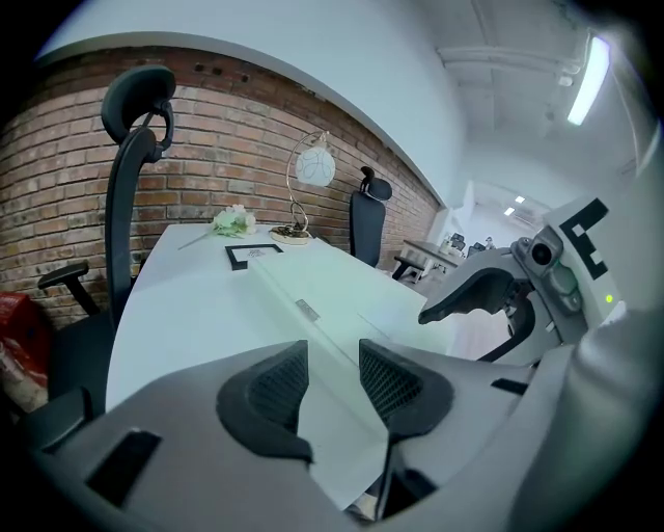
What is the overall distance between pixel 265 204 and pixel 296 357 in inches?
29.31

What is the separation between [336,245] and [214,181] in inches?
33.14

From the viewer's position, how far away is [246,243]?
17.34 inches

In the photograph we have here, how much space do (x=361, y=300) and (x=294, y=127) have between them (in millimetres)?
806

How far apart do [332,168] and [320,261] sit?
336 mm

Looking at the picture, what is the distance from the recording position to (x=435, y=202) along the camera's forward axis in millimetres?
2123

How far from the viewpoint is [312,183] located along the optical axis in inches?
18.52

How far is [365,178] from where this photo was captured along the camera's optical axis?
0.85m

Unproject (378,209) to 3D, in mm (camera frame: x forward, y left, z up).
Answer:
(1008, -307, 386)

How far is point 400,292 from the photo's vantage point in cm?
29.2

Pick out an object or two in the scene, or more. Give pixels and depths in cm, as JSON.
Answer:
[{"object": "folder", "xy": [332, 282], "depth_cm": 26.2}]

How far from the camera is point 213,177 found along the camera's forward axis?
481mm

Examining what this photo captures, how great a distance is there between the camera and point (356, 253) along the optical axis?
0.87 m

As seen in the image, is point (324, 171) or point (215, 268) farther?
point (324, 171)

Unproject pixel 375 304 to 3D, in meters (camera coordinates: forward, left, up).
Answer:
(0.233, -0.065, -0.060)

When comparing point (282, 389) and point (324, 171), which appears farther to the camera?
point (324, 171)

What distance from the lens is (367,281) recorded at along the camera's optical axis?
0.30 metres
